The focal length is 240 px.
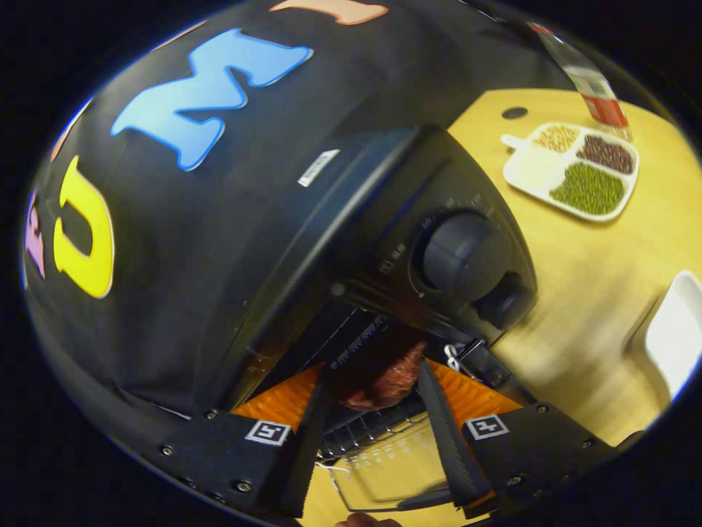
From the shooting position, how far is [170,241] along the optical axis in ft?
1.07

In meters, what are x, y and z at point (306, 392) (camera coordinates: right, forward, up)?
(-0.026, 0.107, -0.078)

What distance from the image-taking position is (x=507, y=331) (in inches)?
6.47

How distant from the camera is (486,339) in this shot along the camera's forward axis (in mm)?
141

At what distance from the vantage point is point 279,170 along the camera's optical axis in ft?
1.12

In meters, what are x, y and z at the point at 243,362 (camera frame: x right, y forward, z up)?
(-0.045, 0.081, -0.046)

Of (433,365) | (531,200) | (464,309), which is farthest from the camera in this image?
(531,200)

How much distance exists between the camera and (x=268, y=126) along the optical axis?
301mm

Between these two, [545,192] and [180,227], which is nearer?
[545,192]

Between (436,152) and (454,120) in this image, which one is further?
(454,120)

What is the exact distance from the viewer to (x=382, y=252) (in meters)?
0.07

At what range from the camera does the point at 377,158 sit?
6.6cm

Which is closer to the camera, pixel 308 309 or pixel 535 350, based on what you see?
pixel 308 309

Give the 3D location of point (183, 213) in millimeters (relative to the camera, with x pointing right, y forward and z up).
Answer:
(-290, 318, 99)

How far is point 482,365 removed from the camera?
0.429ft

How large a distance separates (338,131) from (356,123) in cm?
3.5

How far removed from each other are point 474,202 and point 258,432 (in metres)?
0.13

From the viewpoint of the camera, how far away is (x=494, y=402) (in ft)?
0.25

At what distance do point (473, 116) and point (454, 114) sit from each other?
4.1cm

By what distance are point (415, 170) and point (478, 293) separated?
2.11 inches

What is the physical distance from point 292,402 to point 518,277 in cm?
14.7

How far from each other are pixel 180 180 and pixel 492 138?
0.52 m

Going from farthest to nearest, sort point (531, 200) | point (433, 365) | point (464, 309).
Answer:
1. point (531, 200)
2. point (433, 365)
3. point (464, 309)
